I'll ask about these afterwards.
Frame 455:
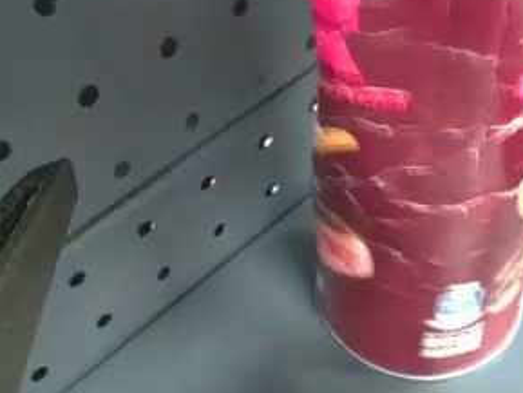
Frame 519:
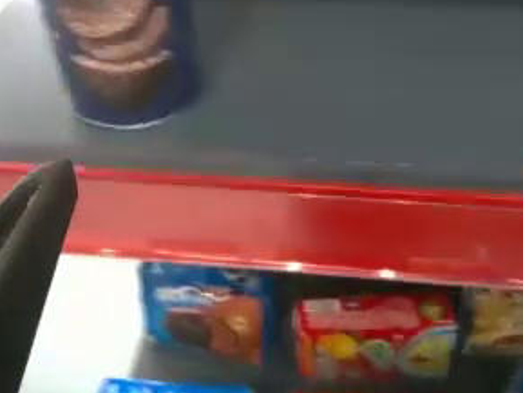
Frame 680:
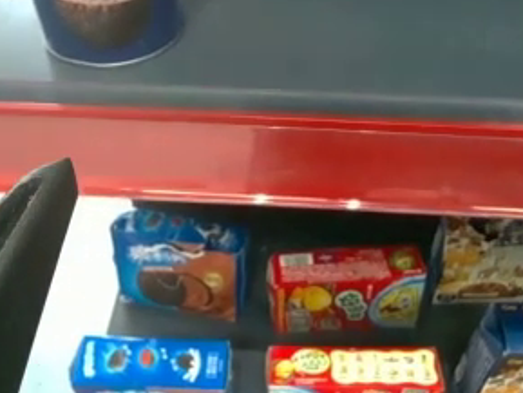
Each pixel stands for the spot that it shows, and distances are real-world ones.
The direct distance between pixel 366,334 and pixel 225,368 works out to 16.9 centimetres.
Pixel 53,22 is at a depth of 24.6 centimetres.
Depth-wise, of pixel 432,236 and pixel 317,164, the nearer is pixel 317,164.
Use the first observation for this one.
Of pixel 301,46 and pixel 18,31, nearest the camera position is pixel 18,31.
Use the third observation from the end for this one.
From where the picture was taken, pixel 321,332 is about 19.7 centimetres away.
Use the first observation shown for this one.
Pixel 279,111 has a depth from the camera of 19.5 centimetres.
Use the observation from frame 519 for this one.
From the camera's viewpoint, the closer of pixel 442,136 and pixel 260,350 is pixel 442,136.
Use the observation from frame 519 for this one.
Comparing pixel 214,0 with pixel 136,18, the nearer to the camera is pixel 136,18.
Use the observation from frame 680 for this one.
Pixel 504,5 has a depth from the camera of 29.0 centimetres.
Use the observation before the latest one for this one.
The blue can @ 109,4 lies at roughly 22.5 centimetres from the camera.
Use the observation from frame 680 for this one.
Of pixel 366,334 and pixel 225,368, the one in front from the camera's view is pixel 225,368.
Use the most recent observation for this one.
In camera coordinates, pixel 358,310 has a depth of 57.7 centimetres.
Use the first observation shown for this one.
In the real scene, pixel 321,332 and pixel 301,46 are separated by 9.3 centimetres, point to point.
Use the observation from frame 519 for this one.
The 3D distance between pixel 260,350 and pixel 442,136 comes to 39.2 centimetres.
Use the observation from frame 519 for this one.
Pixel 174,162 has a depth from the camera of 24.2 centimetres.
